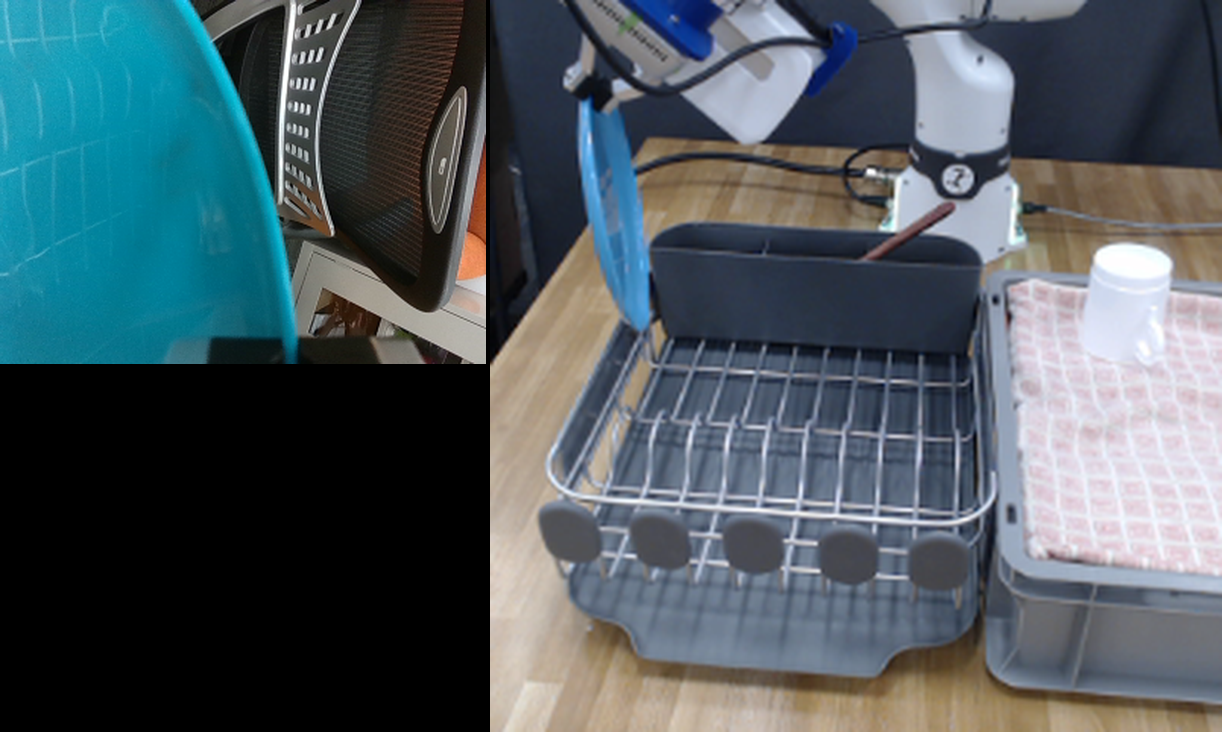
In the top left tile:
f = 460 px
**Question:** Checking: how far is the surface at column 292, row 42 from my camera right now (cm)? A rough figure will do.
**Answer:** 78 centimetres

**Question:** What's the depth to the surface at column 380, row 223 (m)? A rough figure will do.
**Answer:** 0.71 metres

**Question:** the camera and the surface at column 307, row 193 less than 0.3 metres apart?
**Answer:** Nope

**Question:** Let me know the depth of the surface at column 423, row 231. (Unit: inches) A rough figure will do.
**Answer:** 24 inches

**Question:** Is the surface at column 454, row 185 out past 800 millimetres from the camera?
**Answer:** Nope

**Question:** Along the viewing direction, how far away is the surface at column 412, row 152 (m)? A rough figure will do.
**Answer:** 0.61 metres

